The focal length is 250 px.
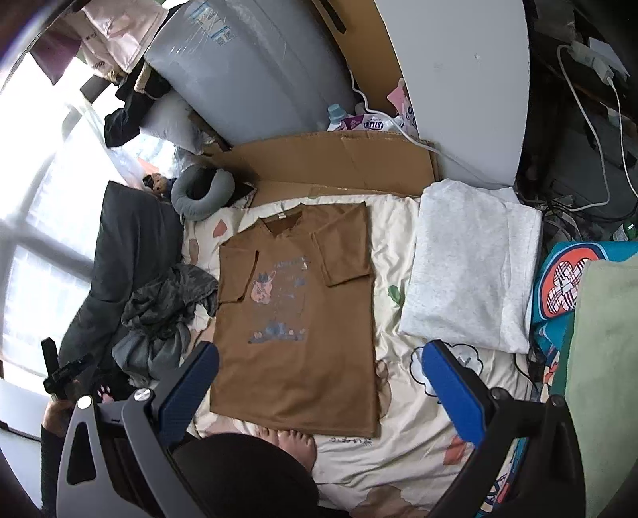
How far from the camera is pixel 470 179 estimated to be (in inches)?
19.20

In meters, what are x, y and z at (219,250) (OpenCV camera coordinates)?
(-0.386, -0.060, 0.895)

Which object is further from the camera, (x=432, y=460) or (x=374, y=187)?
(x=374, y=187)

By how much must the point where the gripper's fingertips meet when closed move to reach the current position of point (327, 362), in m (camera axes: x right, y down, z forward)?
(0.022, 0.207, 0.460)

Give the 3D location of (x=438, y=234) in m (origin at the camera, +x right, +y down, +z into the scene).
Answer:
(0.252, -0.066, 0.472)

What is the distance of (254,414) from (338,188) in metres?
0.770

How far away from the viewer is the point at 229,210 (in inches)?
36.25

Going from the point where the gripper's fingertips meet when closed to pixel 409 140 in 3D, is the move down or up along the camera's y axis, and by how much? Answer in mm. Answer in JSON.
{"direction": "up", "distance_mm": 316}

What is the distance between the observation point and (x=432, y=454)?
1.230 ft

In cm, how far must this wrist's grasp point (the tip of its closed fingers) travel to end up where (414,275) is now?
41.0

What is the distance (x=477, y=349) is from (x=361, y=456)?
0.366m

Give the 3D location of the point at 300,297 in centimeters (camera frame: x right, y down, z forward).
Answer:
(-5.3, 8.9, 68.7)

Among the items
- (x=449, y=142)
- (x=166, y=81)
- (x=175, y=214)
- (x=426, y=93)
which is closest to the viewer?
(x=426, y=93)

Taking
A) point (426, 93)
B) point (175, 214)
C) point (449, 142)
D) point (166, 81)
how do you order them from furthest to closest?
point (175, 214)
point (166, 81)
point (449, 142)
point (426, 93)

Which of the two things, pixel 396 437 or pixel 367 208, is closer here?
pixel 396 437

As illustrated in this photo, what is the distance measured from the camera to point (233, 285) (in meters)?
0.795

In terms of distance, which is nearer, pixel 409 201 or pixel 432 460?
pixel 432 460

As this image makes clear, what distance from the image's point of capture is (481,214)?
0.429 m

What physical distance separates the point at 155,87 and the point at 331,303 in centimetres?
98.3

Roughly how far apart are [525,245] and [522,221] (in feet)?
0.177

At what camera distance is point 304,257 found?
0.730 m

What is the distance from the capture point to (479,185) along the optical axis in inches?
18.93

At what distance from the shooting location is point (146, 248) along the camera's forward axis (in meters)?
0.895

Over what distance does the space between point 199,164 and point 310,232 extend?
25.66 inches

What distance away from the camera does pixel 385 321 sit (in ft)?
1.810

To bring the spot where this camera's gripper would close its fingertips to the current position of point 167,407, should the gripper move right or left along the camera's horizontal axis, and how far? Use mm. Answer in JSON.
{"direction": "left", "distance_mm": 52}

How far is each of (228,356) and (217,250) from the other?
41.3 cm
